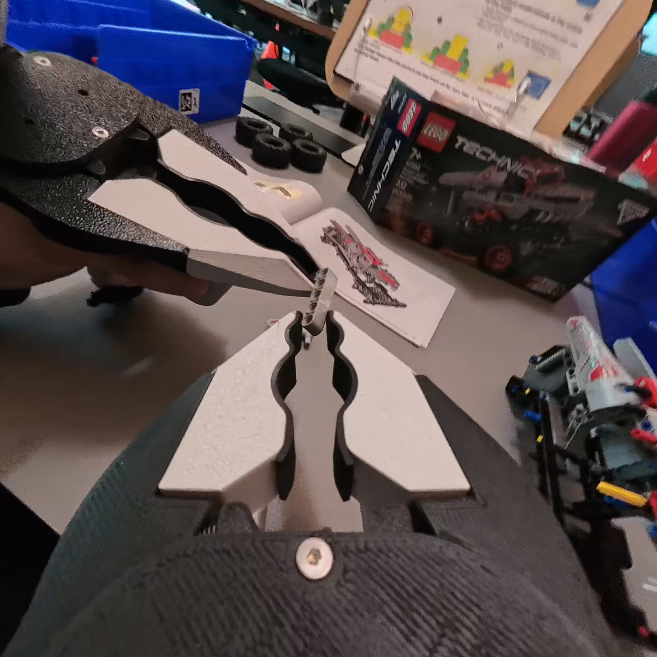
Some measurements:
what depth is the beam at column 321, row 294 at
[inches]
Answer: 6in.
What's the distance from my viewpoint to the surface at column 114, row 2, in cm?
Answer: 47cm.
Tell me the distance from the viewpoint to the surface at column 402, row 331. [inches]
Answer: 11in.
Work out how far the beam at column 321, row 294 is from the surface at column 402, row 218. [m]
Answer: 0.31m.
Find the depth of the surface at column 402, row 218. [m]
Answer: 0.41m.
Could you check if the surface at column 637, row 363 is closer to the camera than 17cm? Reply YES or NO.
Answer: NO.
